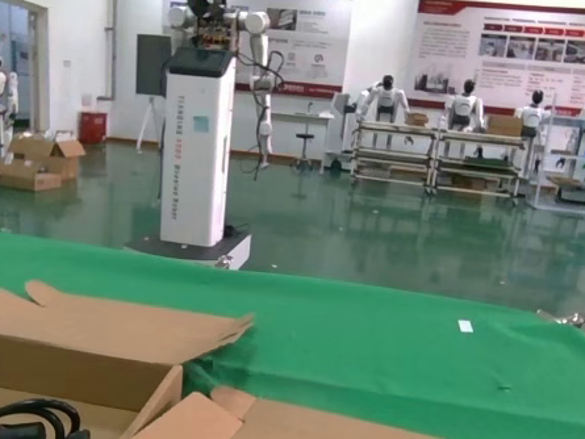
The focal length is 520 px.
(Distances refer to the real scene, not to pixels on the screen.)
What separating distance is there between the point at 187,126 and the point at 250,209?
2.16 m

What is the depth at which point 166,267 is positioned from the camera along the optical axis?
818mm

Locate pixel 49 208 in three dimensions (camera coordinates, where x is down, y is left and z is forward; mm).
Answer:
(-89, 1963, 4102)

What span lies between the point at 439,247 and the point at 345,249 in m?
0.80

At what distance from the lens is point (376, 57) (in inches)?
258.51

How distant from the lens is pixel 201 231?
2.64m

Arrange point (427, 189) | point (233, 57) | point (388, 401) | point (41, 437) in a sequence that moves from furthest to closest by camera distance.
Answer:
1. point (427, 189)
2. point (233, 57)
3. point (388, 401)
4. point (41, 437)

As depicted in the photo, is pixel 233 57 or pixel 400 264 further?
pixel 400 264

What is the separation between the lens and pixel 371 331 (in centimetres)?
66.3

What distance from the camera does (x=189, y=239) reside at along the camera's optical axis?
265.8 centimetres

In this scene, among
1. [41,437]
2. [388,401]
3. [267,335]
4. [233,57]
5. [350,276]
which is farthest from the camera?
[350,276]

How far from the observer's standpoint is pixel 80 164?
5870 millimetres

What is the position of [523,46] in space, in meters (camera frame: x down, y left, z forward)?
(-2.058, -2.759, 6.300)

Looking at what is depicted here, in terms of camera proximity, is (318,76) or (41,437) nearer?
(41,437)

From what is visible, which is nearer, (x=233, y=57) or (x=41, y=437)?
(x=41, y=437)

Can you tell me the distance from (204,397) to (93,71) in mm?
7286

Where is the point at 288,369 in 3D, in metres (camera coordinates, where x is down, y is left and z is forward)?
(0.163, 0.004, 0.550)

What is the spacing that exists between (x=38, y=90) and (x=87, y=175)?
1.67 meters

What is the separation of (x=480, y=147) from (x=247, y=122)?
9.206 feet

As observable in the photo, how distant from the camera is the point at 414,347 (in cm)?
63.2

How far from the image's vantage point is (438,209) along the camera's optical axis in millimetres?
5343

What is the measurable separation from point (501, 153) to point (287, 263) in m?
3.88

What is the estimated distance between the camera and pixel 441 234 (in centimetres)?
445.0
